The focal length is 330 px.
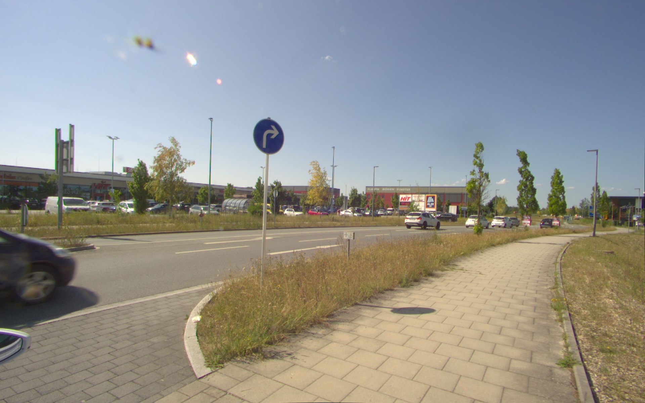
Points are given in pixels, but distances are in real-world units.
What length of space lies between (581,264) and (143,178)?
31317mm

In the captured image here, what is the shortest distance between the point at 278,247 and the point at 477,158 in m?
13.6

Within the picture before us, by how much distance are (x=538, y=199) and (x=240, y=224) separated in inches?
976

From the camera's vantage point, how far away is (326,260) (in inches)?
354

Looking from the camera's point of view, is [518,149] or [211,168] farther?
[211,168]

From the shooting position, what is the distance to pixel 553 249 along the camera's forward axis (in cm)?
1580

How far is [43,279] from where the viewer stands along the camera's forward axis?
21.2 ft

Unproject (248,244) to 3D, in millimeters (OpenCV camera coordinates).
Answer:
(-2989, 1432, 13183)

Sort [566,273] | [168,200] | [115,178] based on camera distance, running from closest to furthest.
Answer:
[566,273], [168,200], [115,178]

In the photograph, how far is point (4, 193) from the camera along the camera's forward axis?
5038 cm

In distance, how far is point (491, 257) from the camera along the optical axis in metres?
11.7

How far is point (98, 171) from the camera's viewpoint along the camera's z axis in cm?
6196

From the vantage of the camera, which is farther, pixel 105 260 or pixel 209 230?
pixel 209 230

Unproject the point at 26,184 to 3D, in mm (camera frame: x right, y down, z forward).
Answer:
(-50631, -3784, 56346)

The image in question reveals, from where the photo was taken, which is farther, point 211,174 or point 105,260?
point 211,174

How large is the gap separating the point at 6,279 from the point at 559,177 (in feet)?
144

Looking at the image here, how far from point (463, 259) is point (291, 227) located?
16.1 metres

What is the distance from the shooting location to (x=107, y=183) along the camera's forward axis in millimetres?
68095

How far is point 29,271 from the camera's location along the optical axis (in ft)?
16.7

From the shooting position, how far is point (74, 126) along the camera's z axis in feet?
48.3

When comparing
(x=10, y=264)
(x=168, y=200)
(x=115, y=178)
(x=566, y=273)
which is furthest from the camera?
(x=115, y=178)

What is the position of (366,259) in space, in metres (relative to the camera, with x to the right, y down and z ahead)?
(1.22, 1.40, 9.37)

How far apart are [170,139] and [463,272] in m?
24.1
